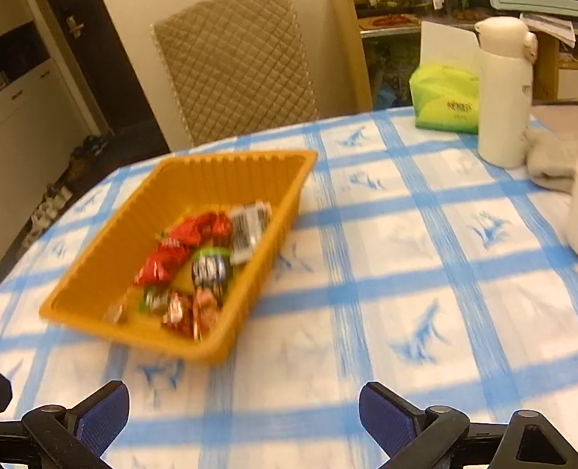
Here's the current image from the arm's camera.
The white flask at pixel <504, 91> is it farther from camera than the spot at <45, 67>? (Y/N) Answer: N
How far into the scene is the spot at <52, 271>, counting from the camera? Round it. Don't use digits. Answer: Twenty inches
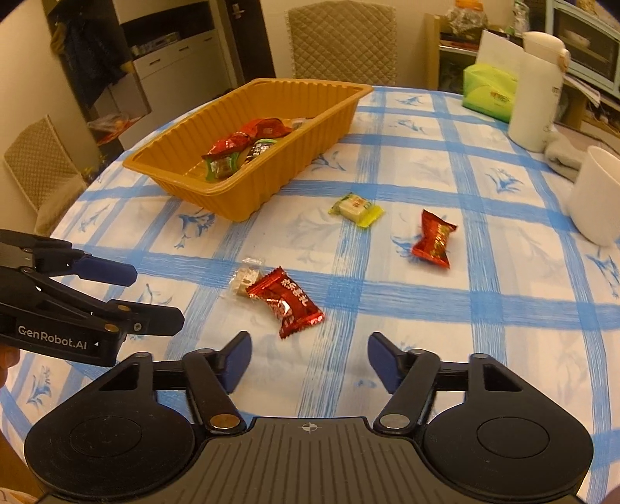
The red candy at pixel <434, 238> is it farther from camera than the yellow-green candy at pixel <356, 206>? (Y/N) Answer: N
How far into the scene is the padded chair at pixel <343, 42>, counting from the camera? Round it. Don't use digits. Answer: Thirty-four inches
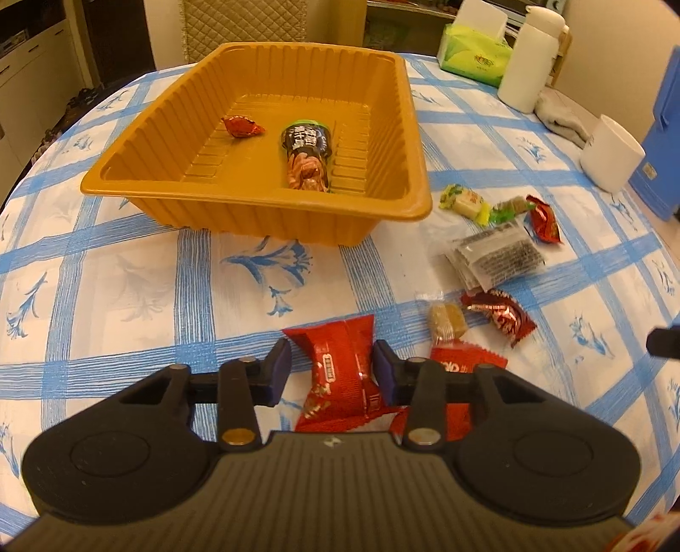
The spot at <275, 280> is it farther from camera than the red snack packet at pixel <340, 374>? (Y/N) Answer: Y
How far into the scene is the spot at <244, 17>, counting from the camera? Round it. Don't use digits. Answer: Thirty inches
